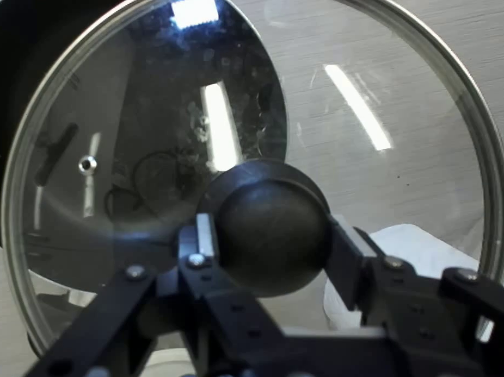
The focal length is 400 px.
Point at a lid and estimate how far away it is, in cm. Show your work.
Pixel: (200, 86)
Edges: (4, 188), (488, 112)
Size in the image = √((488 - 4)² + (188 - 112)²) = 490 px
True size ≈ 23.7 cm
Distance = focal length · true size / size in the image = 400 · 23.7 / 490 = 19.3 cm
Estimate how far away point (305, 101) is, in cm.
40.2
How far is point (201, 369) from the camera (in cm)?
11.1
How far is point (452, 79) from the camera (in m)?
0.20
